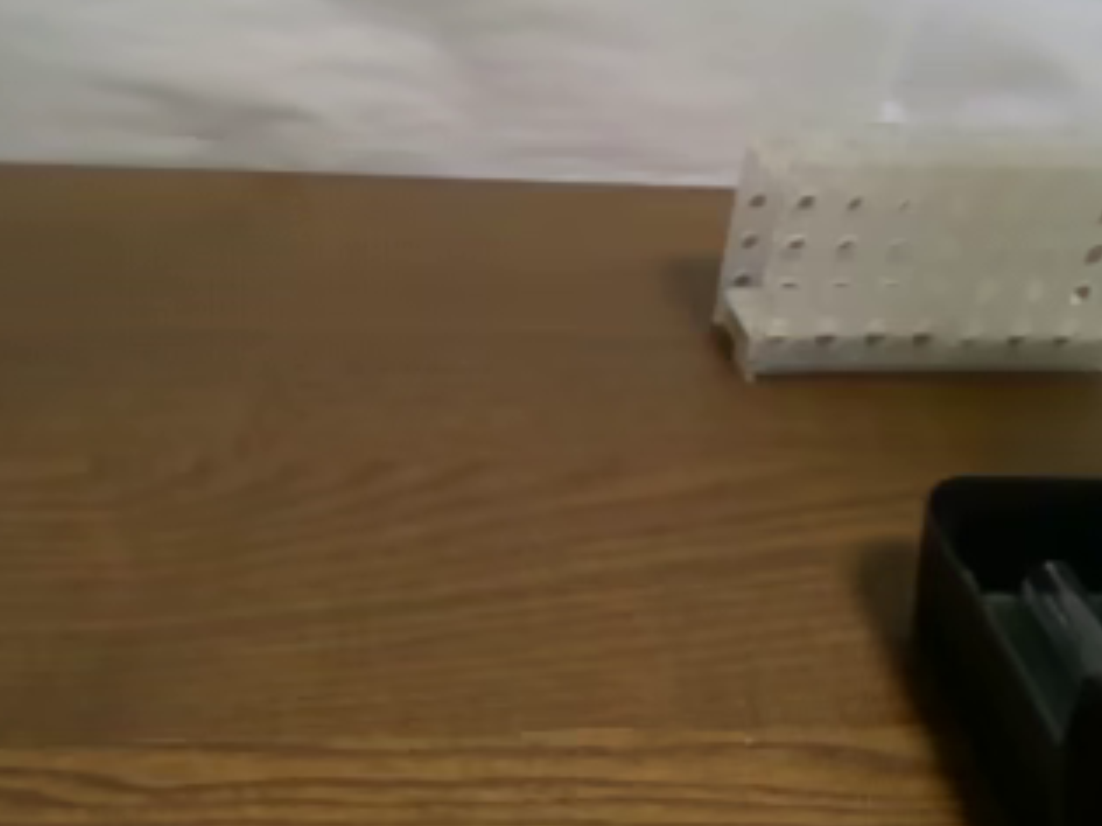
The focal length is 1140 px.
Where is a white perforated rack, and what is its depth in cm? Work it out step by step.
Location: (939, 246)
Edges: (950, 137), (952, 368)
Size in the image = √((952 - 950)² + (368 - 137)²) = 231 px
Physical size ≈ 10.0 cm
Distance = focal length × physical size / size in the image = 1140 × 10.0 / 231 = 49.4 cm
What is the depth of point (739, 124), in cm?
63.7
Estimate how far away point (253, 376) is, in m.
0.452
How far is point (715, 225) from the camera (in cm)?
60.7
